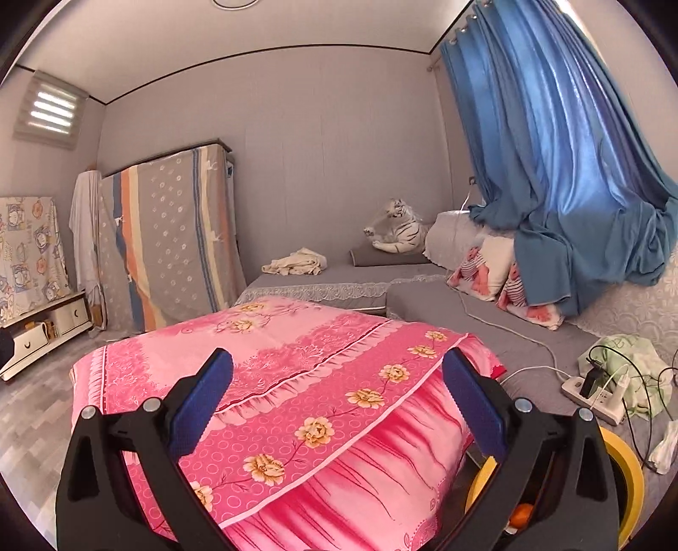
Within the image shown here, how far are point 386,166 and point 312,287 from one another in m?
1.564

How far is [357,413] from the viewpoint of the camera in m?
0.305

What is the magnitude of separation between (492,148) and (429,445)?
6.556 ft

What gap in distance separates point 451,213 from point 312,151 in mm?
1445

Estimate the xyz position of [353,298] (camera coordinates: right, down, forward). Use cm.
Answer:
(8.9, 14.1, 160.8)

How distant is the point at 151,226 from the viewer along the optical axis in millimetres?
1858

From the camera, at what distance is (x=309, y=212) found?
246.4cm

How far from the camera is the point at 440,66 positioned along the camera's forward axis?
7.020 feet

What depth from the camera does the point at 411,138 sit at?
7.920 ft

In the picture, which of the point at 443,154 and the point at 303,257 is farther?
the point at 443,154

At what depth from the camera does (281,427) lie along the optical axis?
0.954ft

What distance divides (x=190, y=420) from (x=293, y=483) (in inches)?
8.11

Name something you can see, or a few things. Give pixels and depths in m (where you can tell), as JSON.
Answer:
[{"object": "toy tiger", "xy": [396, 231], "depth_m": 2.346}, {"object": "crumpled white scrap", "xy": [667, 444]}, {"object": "green cloth", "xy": [644, 386]}, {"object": "grey corner sofa", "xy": [423, 296], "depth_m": 1.286}, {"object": "yellow-rimmed bin", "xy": [629, 471]}, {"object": "power strip", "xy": [597, 395]}]

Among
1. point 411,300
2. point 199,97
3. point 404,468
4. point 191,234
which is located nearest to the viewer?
point 404,468

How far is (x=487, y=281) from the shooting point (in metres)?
1.178

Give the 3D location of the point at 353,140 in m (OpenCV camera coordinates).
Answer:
(0.149, -1.362, 2.369)

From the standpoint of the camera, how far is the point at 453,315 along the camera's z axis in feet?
3.235

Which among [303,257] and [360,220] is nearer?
[303,257]
